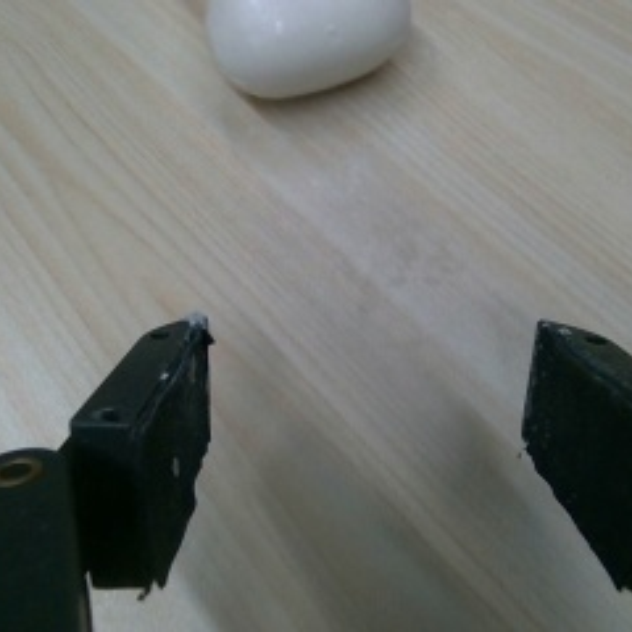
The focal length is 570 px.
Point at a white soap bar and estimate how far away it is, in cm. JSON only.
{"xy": [296, 46], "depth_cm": 14.0}
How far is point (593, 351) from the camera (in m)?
0.08
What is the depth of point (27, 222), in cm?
14.8
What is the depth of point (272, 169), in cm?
15.0
